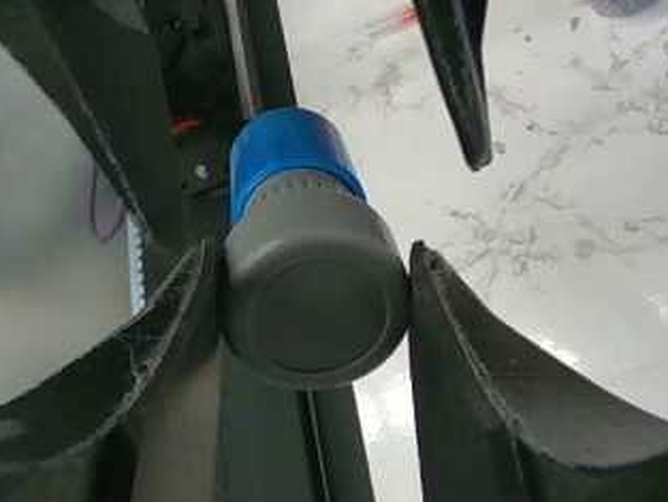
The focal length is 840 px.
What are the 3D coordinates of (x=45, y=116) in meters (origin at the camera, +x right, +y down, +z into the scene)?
(-0.274, -0.128, 0.784)

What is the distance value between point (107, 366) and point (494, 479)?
0.045 metres

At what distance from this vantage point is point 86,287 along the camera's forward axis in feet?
2.250

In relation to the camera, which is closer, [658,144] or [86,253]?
[658,144]

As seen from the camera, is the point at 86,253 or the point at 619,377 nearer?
the point at 619,377

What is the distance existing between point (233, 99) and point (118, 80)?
48.3 centimetres

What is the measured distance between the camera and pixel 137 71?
0.669 feet

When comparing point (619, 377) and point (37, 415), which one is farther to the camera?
point (619, 377)

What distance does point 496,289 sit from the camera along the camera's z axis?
1.747 ft

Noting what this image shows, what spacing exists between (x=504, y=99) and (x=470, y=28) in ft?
1.361

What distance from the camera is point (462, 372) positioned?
93 mm

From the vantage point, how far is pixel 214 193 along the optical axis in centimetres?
65.2

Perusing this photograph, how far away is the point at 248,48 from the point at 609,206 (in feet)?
1.108

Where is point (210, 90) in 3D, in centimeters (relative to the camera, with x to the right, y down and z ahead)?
(-10.2, -13.2, 67.7)

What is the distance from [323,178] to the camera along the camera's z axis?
0.508 ft

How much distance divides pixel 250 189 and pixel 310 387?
3.9 centimetres

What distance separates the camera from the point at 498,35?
59.3 centimetres

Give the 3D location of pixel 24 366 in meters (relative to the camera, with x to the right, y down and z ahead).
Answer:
(-0.251, 0.092, 0.687)

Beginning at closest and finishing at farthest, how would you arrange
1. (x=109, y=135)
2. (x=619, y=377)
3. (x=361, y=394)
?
(x=109, y=135) → (x=619, y=377) → (x=361, y=394)

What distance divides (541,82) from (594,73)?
0.118 ft

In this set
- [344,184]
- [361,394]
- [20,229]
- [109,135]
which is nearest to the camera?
[344,184]

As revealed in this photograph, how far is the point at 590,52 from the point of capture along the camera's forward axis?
55.6cm

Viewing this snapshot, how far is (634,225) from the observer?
1.659 ft
